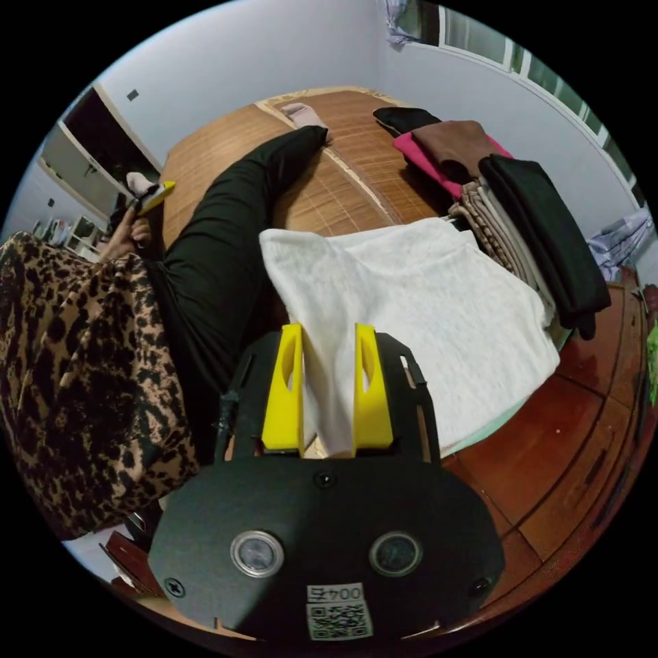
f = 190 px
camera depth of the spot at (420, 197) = 0.48 metres
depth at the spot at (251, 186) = 0.34 metres
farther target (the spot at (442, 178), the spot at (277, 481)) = The spot at (442, 178)
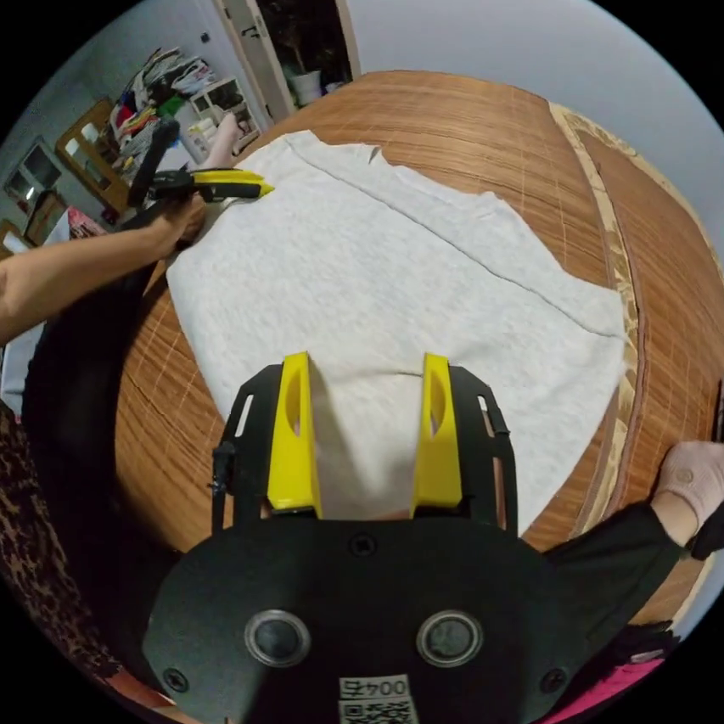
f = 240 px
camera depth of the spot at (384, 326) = 0.24 metres
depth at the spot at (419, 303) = 0.25 metres
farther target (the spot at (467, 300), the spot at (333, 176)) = The spot at (333, 176)
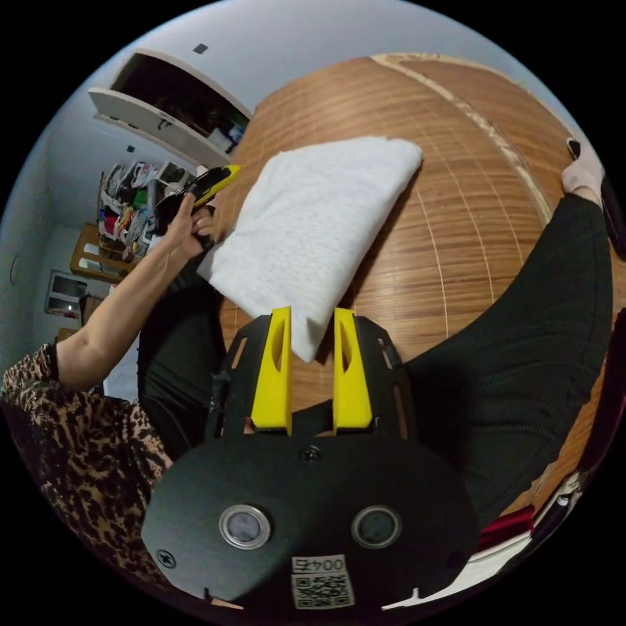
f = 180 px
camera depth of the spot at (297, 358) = 0.38 metres
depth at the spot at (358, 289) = 0.33 metres
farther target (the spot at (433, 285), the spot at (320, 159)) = The spot at (320, 159)
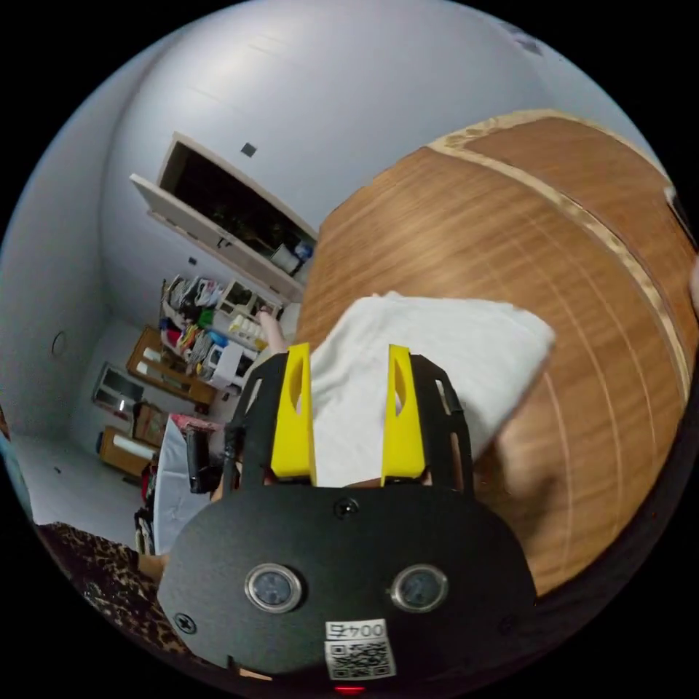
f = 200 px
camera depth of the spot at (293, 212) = 1.98 metres
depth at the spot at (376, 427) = 0.32 metres
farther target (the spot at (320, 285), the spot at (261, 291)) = The spot at (261, 291)
